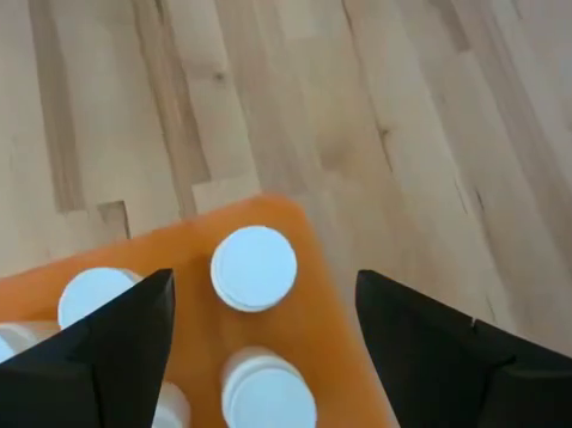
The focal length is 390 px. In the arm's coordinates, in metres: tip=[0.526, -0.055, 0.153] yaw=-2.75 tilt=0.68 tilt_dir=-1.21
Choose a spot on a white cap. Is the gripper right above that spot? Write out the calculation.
White cap: at (254, 267)
Where the gripper would land: (253, 308)
Gap right in the picture: about 0.001 m
Gap up in the picture: about 0.018 m
Picture right, in the arm's axes = (cos(yaw), sin(yaw)) = (cos(-2.75), sin(-2.75)) = (-0.924, -0.382)
Picture up, in the arm's axes = (-sin(yaw), cos(yaw)) = (0.382, -0.924)
Move = gap right * picture right + gap up * picture up = 0.001 * (-0.924, -0.382) + 0.018 * (0.382, -0.924) = (0.006, -0.017) m
New position = tip + move = (0.526, -0.055) + (0.006, -0.017) = (0.532, -0.072) m
Distance to move = sqrt(0.006^2 + (-0.017)^2) = 0.018 m
Lined up (within 0.02 m)? 0.018 < 0.02, so yes
